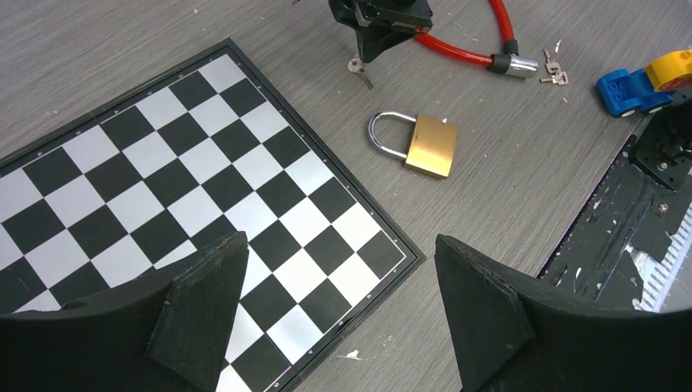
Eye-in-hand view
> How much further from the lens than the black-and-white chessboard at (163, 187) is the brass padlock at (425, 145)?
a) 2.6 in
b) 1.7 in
a) 2.6 in
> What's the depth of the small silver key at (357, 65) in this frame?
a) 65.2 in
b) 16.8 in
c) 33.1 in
b) 16.8 in
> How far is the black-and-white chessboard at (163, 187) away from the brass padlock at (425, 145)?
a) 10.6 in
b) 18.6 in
a) 10.6 in
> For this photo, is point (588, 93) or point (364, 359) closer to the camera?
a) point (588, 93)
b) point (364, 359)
b) point (364, 359)
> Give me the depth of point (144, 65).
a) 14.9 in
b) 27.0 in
a) 14.9 in
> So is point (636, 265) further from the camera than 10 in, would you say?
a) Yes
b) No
a) Yes
